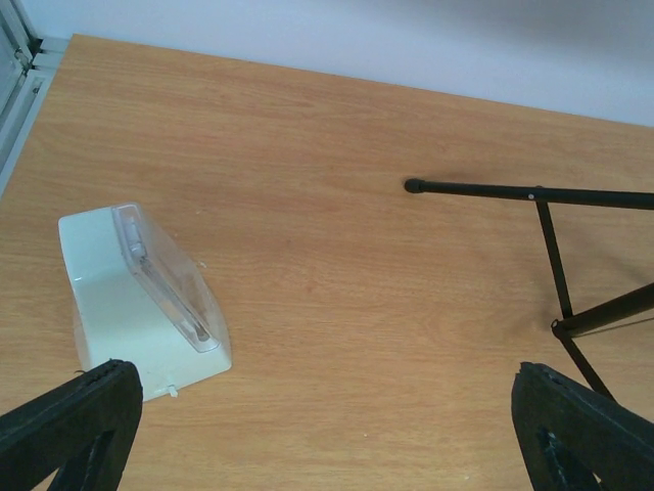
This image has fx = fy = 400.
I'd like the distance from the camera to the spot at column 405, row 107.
Approximately 564 mm.

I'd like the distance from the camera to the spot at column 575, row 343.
Approximately 444 mm.

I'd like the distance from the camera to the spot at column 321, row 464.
Approximately 340 mm.

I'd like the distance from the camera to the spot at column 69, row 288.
Approximately 364 mm.

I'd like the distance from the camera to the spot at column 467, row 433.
Approximately 376 mm.

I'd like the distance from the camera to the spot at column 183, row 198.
Approximately 429 mm.

